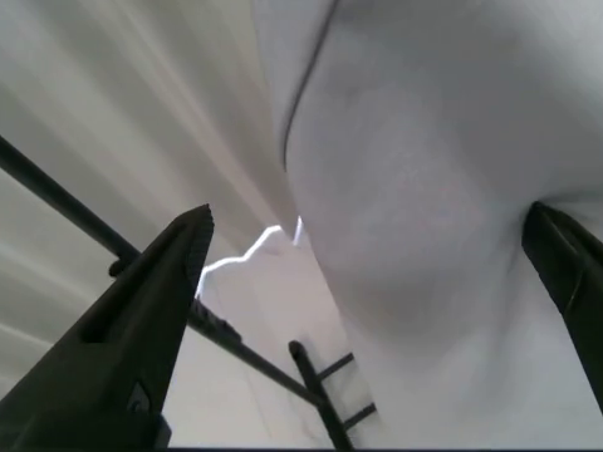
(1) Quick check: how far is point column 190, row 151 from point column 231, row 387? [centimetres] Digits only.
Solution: 65.1
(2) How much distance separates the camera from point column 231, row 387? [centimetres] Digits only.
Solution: 112.3
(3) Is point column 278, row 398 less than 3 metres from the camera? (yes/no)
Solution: Yes
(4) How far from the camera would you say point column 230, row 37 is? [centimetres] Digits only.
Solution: 95.4
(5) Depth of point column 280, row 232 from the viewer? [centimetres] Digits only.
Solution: 137.9
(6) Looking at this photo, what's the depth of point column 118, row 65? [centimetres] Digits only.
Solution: 89.7
